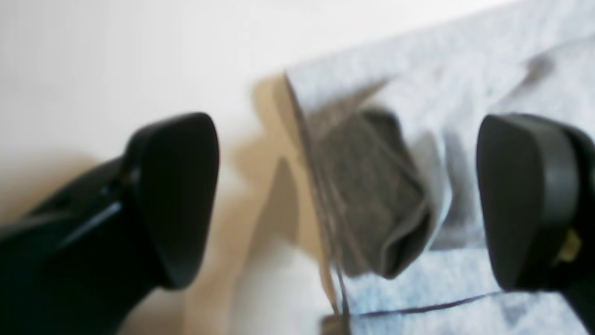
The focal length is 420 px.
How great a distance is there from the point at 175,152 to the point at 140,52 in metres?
0.107

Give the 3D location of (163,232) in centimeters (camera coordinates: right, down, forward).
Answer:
(-2.5, 1.3, 8.6)

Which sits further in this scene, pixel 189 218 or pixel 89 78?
pixel 89 78

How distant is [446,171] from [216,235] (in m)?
0.098

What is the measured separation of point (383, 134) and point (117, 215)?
114mm

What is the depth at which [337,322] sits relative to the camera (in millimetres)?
181

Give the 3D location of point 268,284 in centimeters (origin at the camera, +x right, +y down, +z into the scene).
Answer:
(-1.2, 5.0, 18.3)

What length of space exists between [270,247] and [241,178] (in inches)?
1.24

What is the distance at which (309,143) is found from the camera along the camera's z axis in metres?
0.176

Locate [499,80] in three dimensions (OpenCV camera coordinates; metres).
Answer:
(0.085, -0.037, 0.166)

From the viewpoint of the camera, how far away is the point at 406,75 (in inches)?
6.65

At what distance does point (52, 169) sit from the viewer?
0.188m

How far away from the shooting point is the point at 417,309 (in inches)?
6.99

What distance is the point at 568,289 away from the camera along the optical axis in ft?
0.241

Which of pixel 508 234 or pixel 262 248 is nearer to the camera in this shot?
pixel 508 234

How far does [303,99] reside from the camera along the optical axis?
17.5cm

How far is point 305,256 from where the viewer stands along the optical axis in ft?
0.591

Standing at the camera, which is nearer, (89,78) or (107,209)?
(107,209)

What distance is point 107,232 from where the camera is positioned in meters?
0.076

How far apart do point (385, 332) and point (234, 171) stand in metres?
0.094

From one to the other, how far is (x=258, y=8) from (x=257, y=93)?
3.5 centimetres
